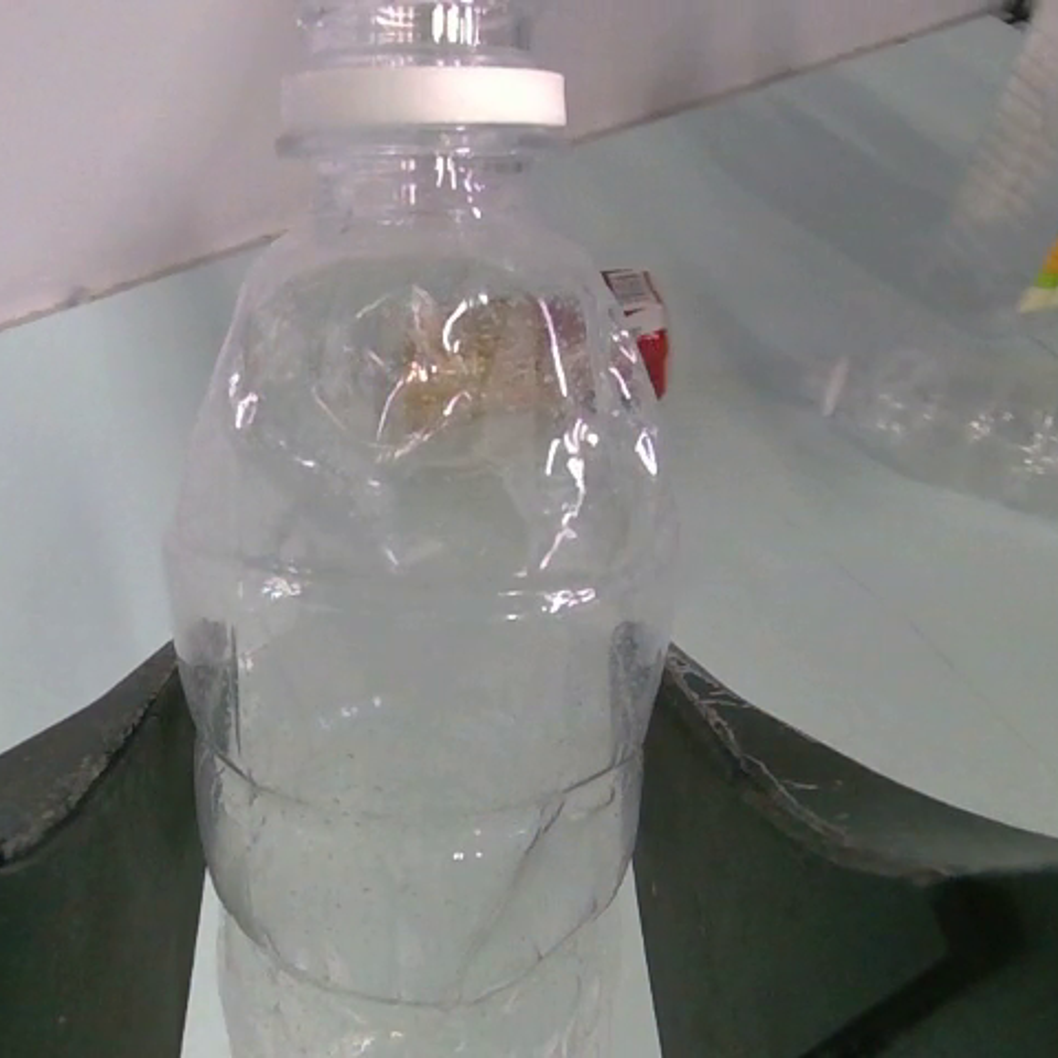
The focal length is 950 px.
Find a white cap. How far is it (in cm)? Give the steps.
Location: (351, 98)
Opposite edges: (282, 99), (562, 95)
Size in pixels = √((562 - 282)² + (99 - 95)²) = 280 px
True size ≈ 2.9 cm
Depth = focal length × true size / size in pixels = 950 × 2.9 / 280 = 9.8 cm
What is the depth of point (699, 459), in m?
0.508
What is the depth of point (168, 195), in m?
0.619
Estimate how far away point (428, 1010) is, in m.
0.105
